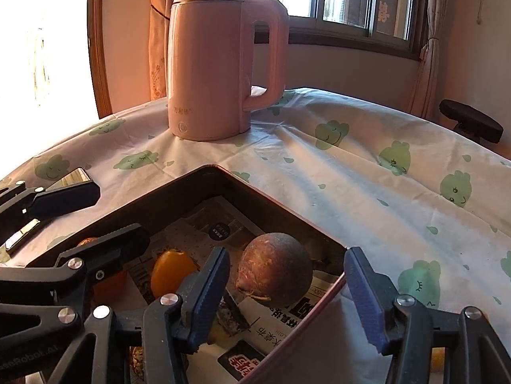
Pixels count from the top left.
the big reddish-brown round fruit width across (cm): 4
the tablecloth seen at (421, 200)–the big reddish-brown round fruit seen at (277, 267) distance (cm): 20
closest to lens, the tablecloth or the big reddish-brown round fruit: big reddish-brown round fruit
